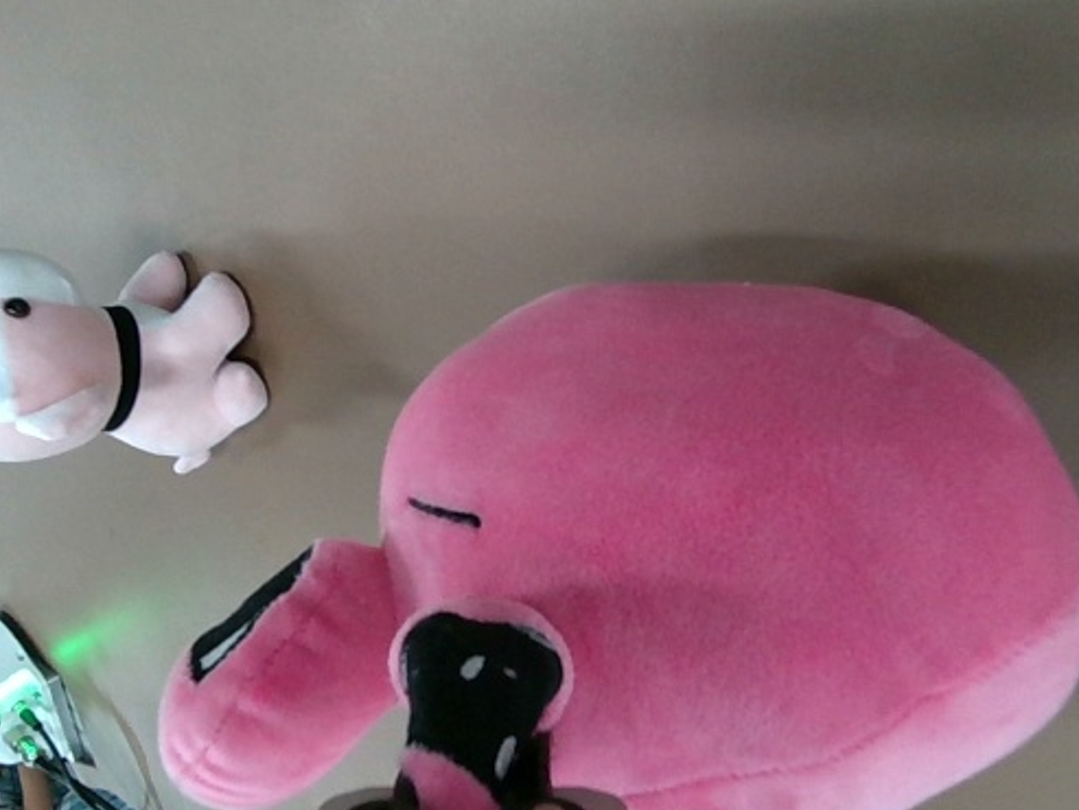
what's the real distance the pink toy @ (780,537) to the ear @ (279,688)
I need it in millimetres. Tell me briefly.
The Euclidean distance from the pink toy @ (780,537) to the ear @ (279,688) measures 98 millimetres.
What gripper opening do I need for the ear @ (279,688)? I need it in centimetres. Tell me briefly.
For the ear @ (279,688), the width is 3.5 centimetres.
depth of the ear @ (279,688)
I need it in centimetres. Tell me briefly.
The ear @ (279,688) has a depth from the camera of 15.9 centimetres.
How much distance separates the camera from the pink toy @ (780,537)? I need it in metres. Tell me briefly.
The pink toy @ (780,537) is at a depth of 0.158 metres.
